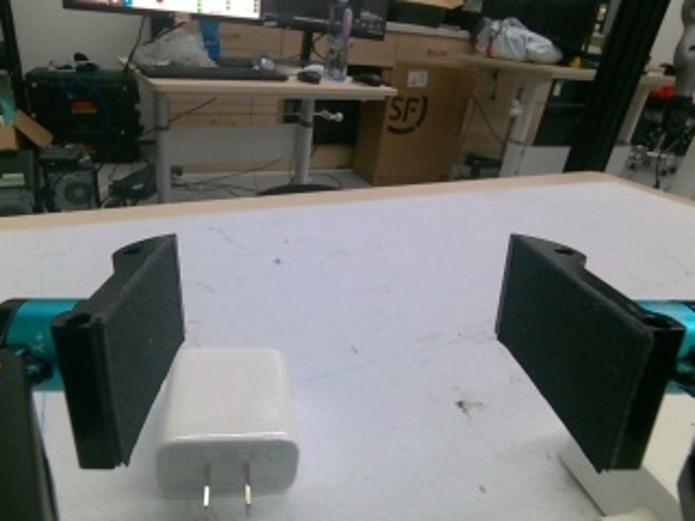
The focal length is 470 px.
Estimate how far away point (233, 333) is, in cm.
24.9
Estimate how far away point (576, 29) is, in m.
2.078
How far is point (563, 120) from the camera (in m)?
2.821
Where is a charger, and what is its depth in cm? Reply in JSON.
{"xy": [226, 450], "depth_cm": 15.0}
